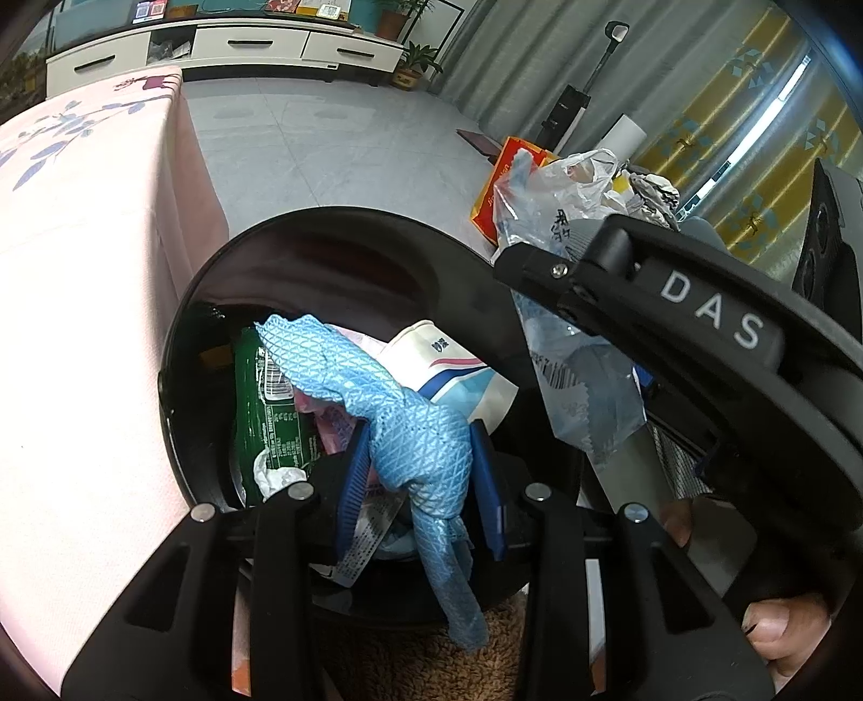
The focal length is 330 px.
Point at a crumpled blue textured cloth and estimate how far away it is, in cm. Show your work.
Position in the image: (377, 399)
Edges: (379, 479), (468, 422)
Size in the image = sqrt((468 - 379)^2 + (479 - 422)^2) = 106 px
Real size ≈ 3.7 cm
Distance from the camera = focal length * real size / size in the image = 330 * 3.7 / 106 = 11.5 cm
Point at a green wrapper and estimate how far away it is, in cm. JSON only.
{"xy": [264, 410], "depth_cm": 16.9}
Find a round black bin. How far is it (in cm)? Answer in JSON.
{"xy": [334, 259], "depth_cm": 19.5}
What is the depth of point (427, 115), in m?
1.578
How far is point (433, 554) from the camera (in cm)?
9.6
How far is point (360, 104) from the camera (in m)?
1.304
